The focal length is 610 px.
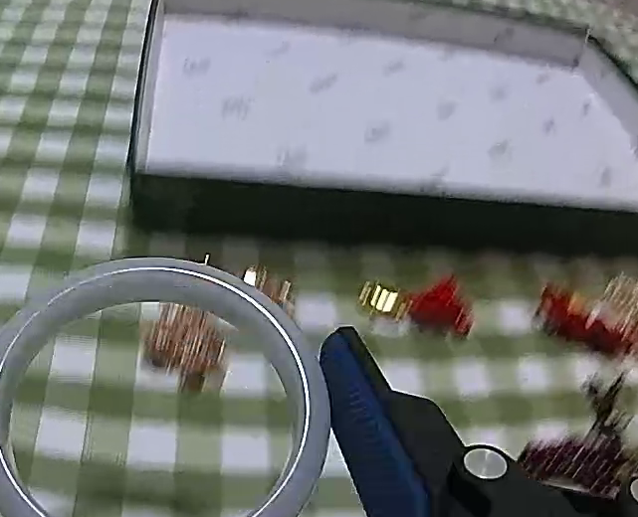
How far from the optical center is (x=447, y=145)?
0.330 m

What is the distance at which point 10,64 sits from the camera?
304 millimetres

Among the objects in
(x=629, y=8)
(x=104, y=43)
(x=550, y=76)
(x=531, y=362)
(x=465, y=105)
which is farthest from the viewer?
(x=629, y=8)

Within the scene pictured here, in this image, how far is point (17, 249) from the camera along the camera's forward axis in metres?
0.218

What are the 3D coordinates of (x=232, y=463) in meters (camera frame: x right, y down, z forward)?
(-0.024, 0.065, 0.184)

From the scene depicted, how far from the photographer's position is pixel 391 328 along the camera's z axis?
23.6 cm

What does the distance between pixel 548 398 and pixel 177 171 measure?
170 mm

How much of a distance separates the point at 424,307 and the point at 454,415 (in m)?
0.045

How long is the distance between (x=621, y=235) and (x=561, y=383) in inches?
3.82

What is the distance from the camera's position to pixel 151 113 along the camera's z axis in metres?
0.292

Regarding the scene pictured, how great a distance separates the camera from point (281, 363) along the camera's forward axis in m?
0.125

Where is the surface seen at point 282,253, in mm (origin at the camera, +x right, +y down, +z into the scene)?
(-15, -2, 250)

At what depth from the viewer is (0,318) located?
19.5 centimetres

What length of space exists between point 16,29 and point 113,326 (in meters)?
0.243

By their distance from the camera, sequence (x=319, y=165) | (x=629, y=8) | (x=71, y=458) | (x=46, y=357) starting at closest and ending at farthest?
(x=71, y=458), (x=46, y=357), (x=319, y=165), (x=629, y=8)

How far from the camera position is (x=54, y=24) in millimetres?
344

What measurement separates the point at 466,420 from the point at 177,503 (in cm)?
10.5

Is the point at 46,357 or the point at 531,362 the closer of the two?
the point at 46,357

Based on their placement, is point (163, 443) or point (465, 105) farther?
point (465, 105)

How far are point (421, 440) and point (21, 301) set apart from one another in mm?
168

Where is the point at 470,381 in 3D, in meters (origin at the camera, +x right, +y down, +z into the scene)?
(0.059, 0.047, 0.227)

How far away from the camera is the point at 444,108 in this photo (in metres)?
0.356

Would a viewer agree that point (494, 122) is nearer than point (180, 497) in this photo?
No
